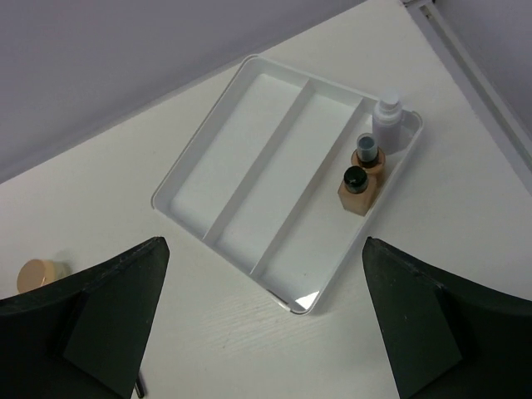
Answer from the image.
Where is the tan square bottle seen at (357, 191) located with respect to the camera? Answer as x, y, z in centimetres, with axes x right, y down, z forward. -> [9.5, -0.7, 32.8]
